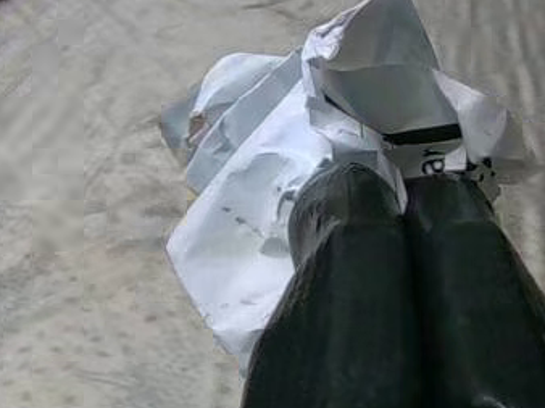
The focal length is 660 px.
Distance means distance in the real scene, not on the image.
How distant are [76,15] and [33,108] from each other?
213mm

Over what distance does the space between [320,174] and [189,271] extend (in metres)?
0.033

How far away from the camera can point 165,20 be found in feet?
2.855

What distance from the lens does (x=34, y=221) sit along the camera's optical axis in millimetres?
600

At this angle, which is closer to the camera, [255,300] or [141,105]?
[255,300]

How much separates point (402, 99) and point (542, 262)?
0.496 m

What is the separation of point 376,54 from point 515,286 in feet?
0.156

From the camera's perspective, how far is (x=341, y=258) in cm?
6.9

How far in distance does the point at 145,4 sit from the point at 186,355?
57.2cm

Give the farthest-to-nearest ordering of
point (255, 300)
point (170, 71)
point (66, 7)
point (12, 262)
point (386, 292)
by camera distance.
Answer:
1. point (66, 7)
2. point (170, 71)
3. point (12, 262)
4. point (255, 300)
5. point (386, 292)

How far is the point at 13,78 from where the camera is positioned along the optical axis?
2.538 ft

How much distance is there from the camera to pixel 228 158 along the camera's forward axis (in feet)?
0.399

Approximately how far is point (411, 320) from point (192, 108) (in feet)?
0.275

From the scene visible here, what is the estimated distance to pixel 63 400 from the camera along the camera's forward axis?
0.469 metres

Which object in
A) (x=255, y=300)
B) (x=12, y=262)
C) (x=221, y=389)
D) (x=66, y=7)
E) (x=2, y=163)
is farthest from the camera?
(x=66, y=7)

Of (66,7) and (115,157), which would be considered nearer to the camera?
(115,157)

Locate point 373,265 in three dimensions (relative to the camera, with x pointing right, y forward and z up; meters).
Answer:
(0.010, 0.067, -0.006)

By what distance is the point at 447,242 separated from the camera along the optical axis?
72mm

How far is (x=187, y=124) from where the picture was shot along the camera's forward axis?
13.5 cm

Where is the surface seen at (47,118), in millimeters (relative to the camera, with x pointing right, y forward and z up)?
(-235, 715, 90)

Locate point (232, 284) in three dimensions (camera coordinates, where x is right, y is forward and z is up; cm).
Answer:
(-0.6, 11.1, -1.3)

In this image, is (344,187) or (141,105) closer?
(344,187)

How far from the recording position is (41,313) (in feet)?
1.723
